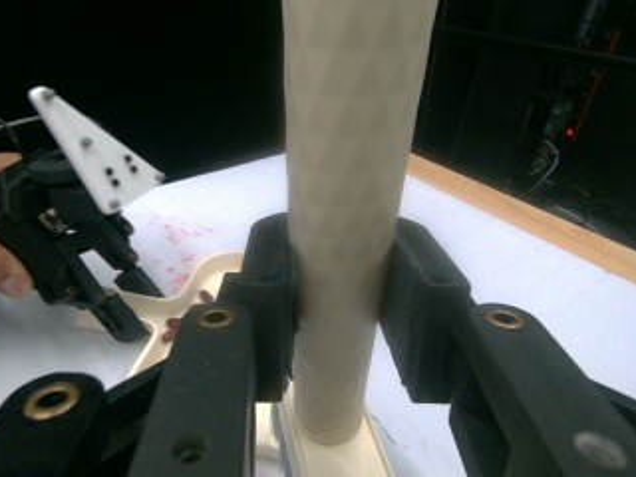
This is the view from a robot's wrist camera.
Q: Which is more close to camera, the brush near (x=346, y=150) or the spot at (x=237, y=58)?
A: Going with the brush near (x=346, y=150).
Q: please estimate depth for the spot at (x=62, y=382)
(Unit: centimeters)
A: Around 6.0 centimeters.
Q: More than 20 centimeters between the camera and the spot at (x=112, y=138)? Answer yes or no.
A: Yes
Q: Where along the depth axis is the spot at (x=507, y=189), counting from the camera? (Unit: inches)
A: The spot at (x=507, y=189) sits about 64.1 inches away.
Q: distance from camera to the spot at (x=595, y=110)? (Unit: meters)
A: I'd estimate 1.684 meters.
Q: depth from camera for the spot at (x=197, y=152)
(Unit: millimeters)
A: Estimated at 1198 millimeters.
